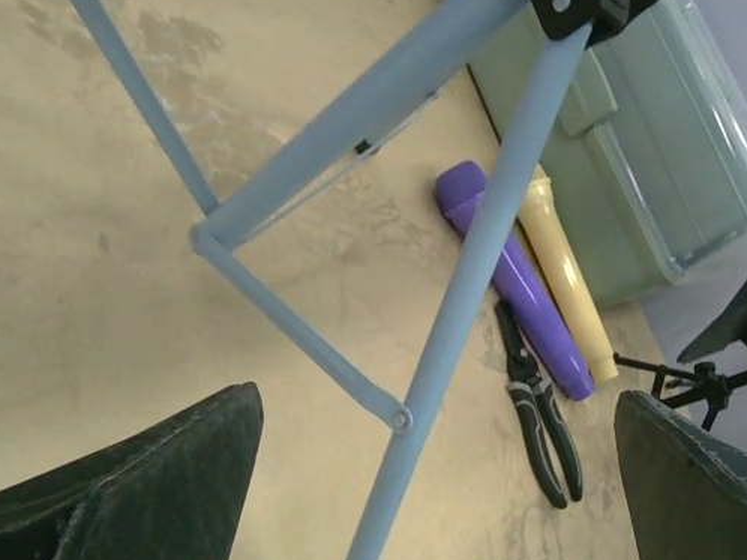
Hooking the leg @ (560,59) and towing it leftward across the picture would take it which way, away from the centre or toward the centre?
Toward the centre
If the purple microphone @ (462,182) were picked up and set down right beside the leg @ (560,59), would it have moved mostly away from the camera or toward the camera?
Toward the camera
A list sorted from nearest to farthest from the camera puts the purple microphone @ (462,182) before the leg @ (560,59). Is that order wrong or correct?
Wrong
